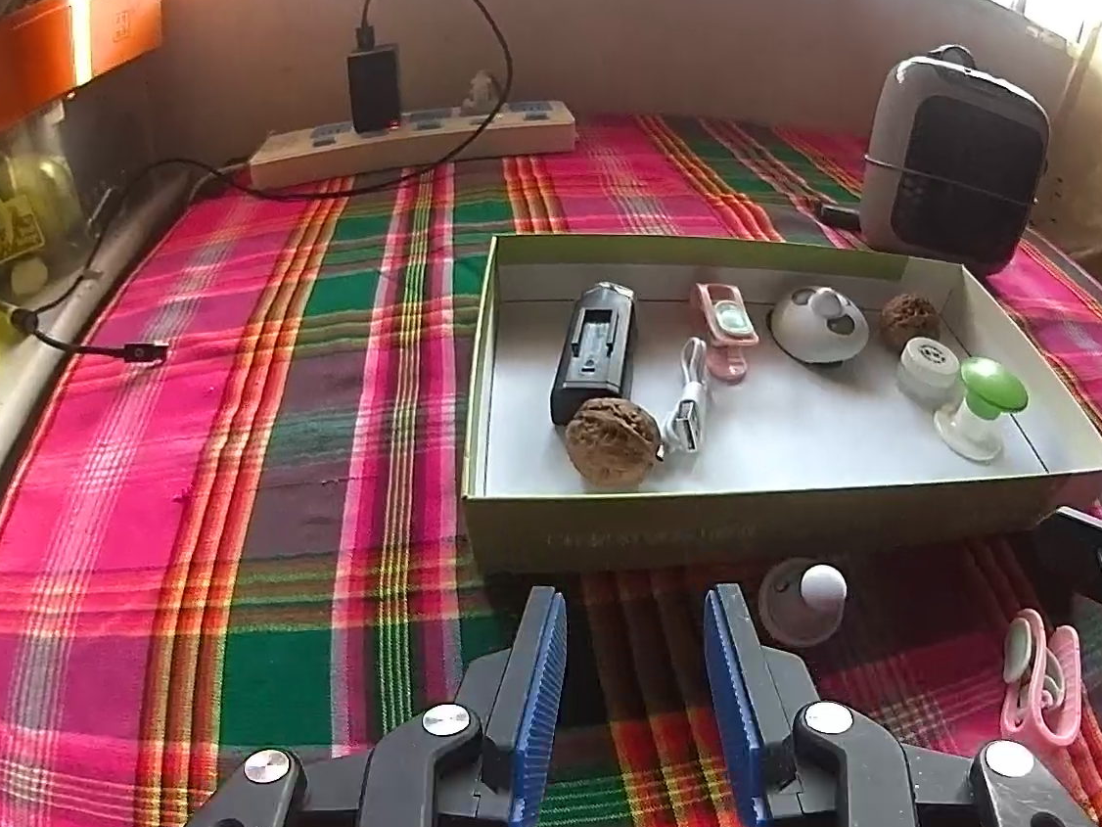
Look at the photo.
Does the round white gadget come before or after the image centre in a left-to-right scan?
after

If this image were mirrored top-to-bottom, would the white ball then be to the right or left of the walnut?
right

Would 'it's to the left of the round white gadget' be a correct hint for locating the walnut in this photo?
yes

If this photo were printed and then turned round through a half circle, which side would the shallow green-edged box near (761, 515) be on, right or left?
left

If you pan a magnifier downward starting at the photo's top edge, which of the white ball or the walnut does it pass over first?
the walnut

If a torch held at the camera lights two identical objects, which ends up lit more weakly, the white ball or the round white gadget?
the round white gadget

